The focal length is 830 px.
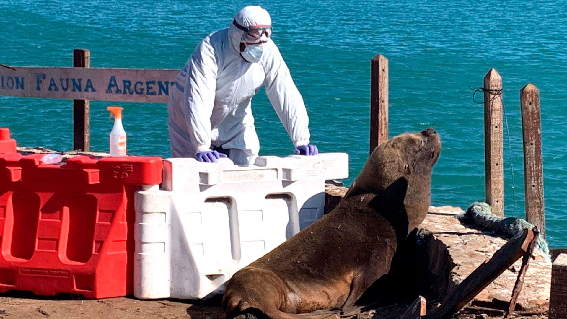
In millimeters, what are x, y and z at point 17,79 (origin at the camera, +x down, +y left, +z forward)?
(-956, 3169, 9938)

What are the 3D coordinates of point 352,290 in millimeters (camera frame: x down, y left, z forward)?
(983, -517, 6250)

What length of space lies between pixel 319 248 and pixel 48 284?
6.71ft

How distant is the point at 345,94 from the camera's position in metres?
24.0

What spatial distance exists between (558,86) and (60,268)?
20.9 m

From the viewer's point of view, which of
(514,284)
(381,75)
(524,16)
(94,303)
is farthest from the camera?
(524,16)

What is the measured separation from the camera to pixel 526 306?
481 cm

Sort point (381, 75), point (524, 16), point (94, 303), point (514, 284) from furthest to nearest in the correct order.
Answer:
point (524, 16) > point (381, 75) > point (94, 303) > point (514, 284)

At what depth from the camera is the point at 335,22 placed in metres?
35.8

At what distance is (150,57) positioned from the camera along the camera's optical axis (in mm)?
30125

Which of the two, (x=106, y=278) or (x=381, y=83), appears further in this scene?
(x=381, y=83)

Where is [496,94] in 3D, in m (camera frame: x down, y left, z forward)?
(-0.58, -1.90, 7.45)

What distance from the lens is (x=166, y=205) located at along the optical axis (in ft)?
20.4

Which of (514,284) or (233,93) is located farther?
(233,93)

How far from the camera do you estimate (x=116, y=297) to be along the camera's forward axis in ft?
20.7

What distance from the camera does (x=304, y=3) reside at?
4353cm

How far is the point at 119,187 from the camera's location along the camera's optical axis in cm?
619

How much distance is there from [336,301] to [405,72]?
68.5 ft

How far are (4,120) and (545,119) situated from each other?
14259mm

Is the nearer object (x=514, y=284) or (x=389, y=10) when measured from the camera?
(x=514, y=284)

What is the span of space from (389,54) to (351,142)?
10807 millimetres

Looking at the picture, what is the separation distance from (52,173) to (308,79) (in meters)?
20.1

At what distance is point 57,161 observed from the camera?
645cm
